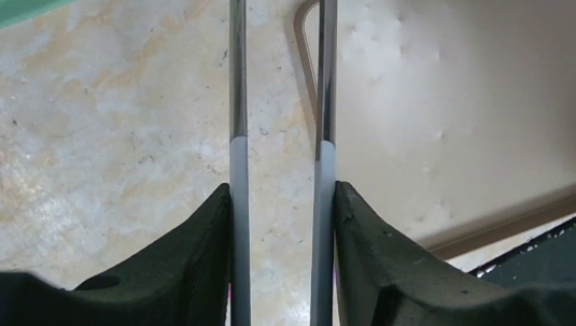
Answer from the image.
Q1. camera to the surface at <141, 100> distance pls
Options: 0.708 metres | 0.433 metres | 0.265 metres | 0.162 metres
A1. 0.265 metres

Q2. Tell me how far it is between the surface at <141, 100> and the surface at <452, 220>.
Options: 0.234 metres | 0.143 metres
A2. 0.234 metres

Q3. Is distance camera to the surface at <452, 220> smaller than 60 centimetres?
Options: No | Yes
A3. Yes

